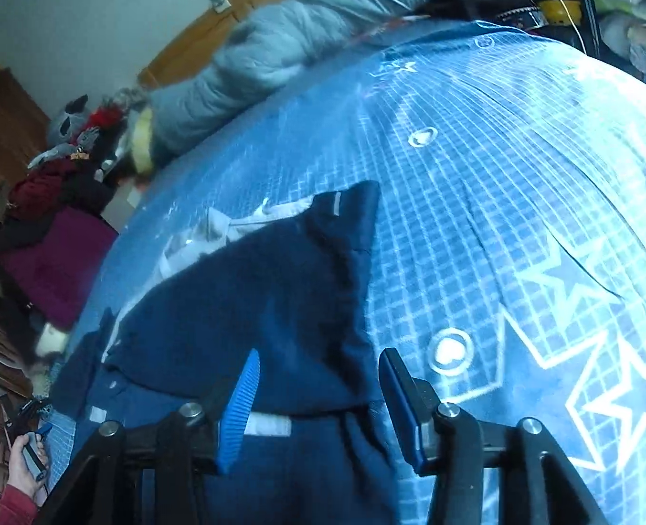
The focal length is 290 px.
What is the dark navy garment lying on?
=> The dark navy garment is lying on a blue bedspread with a grid and star pattern.
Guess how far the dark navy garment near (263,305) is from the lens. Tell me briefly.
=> About 10.8 inches from the camera.
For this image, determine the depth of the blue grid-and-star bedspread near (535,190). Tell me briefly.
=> Somewhere near 8.1 inches.
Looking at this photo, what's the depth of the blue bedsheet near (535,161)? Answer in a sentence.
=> Its depth is about 8.6 inches.
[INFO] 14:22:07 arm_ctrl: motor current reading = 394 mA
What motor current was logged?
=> The logged motor current was 394 mA.
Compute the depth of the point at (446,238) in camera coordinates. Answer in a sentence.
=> That's 9.4 inches.
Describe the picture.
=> Black gripper jaws with blue pads reach over a dark navy garment on a blue patterned bed, with a pile of clothes to the left and a hand at the lower left edge.
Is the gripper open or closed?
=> It is open.
